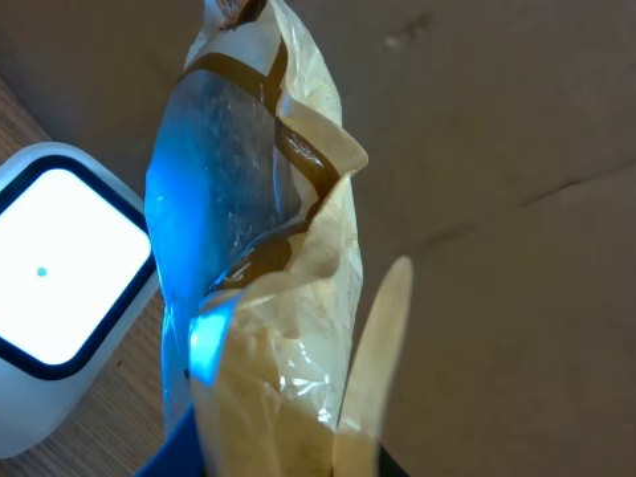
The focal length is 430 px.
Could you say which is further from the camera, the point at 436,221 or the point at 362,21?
the point at 436,221

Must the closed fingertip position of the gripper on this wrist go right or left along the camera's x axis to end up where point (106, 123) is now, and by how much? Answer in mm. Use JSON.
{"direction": "left", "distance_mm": 132}

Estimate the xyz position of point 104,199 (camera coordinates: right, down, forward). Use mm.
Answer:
(-99, -18, 190)

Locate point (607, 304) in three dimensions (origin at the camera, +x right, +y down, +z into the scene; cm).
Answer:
(14.2, 3.2, 22.4)

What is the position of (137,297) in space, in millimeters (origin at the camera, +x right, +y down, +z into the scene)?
(-85, 28, 194)

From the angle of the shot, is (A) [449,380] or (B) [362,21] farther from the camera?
(A) [449,380]

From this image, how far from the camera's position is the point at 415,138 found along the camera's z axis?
0.706 ft

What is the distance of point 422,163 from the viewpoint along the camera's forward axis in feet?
0.722

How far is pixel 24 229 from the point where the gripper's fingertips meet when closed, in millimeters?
140

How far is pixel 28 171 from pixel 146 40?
0.109m

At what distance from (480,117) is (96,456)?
0.857 feet

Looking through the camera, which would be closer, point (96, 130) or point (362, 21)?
point (362, 21)

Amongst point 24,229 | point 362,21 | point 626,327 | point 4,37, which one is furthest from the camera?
point 4,37

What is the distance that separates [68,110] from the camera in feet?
0.914

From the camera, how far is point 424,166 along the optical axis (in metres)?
0.220

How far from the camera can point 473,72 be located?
0.193m

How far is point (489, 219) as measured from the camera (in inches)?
8.76

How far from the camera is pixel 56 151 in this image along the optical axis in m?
0.179

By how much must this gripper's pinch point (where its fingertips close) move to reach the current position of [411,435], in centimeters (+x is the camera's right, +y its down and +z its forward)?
(7.5, 10.7, 22.2)

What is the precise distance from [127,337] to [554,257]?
0.810 ft

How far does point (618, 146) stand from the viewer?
19.0 cm

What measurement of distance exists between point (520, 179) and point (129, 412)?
9.75 inches

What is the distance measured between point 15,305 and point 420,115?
0.196 m

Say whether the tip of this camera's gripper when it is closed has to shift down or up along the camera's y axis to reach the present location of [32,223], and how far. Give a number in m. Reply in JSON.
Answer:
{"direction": "up", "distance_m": 0.041}

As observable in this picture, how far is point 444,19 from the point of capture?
187 mm

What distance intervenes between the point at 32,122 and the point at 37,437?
27.2 centimetres

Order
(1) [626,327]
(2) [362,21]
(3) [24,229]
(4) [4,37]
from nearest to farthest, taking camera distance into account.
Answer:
(3) [24,229] < (2) [362,21] < (1) [626,327] < (4) [4,37]
